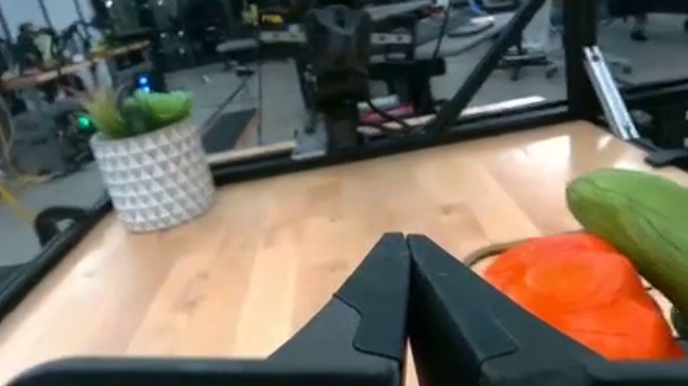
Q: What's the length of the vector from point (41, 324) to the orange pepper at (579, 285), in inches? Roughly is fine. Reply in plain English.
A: distance from point (41, 324) to the orange pepper at (579, 285) is roughly 20 inches
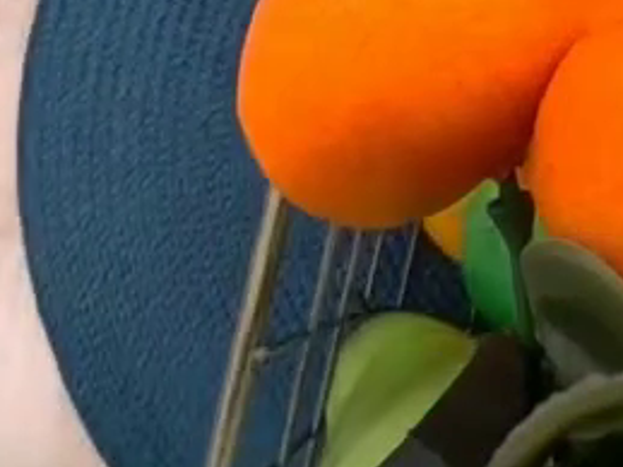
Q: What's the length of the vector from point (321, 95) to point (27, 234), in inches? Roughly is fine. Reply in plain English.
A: distance from point (321, 95) to point (27, 234) is roughly 7 inches
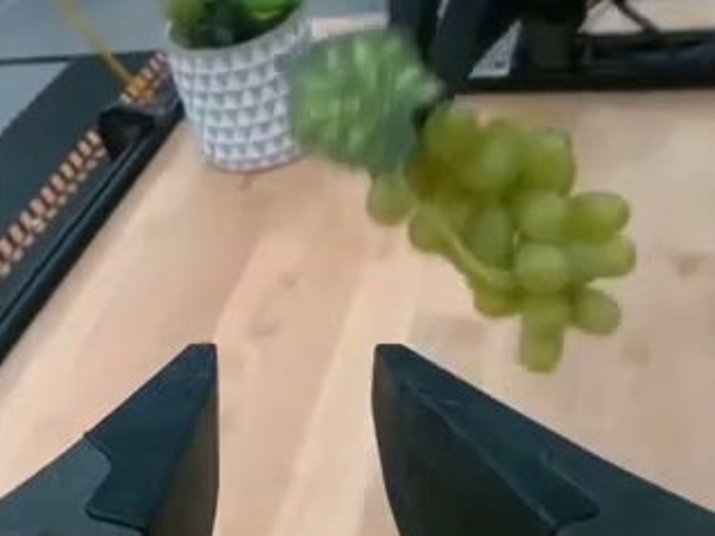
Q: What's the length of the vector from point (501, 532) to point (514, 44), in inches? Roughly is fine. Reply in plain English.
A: distance from point (501, 532) to point (514, 44) is roughly 28 inches
